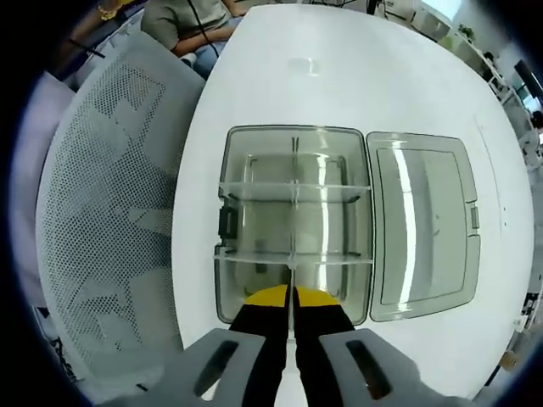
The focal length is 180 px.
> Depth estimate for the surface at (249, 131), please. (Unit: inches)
5.5
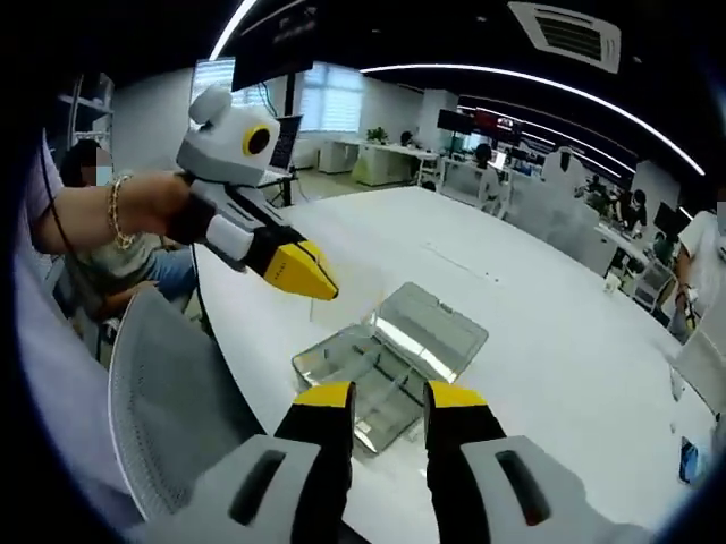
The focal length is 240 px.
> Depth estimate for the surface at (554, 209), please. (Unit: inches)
39.6
